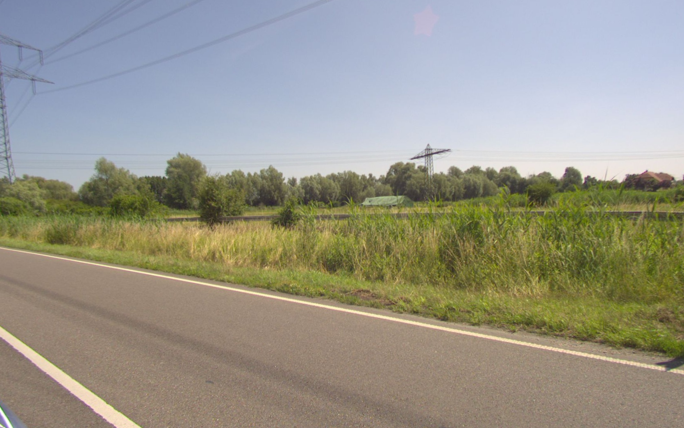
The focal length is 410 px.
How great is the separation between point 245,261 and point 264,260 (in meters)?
0.83

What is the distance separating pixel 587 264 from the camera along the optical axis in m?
7.33

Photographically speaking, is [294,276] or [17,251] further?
[17,251]

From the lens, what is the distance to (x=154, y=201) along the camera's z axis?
1338 inches

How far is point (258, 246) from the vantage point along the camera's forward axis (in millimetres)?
12821

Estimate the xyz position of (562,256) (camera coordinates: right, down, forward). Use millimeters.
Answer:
(4155, 777, 7889)

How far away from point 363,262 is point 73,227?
19.0m

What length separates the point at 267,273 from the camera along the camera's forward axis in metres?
9.29

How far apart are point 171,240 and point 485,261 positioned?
37.3ft

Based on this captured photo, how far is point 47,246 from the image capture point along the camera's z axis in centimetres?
2020

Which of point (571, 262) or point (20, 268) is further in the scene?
point (20, 268)

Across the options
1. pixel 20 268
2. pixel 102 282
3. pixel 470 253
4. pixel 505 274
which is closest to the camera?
pixel 505 274

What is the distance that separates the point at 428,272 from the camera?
8535 mm

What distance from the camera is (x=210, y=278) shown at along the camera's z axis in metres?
9.41

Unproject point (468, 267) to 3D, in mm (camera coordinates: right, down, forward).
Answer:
(2463, 1013, 8101)

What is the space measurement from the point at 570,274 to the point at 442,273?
2389 mm

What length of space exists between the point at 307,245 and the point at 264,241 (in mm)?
1605

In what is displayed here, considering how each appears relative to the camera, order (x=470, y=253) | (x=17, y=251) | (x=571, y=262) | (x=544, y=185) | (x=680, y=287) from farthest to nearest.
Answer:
1. (x=544, y=185)
2. (x=17, y=251)
3. (x=470, y=253)
4. (x=571, y=262)
5. (x=680, y=287)

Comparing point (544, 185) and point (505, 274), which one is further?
point (544, 185)

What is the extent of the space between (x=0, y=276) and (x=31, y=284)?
2420mm

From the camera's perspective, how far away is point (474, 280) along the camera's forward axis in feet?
25.4

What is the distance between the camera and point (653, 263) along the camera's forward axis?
251 inches

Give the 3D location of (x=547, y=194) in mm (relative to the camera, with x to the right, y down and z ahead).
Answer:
(36741, -3424, 74707)
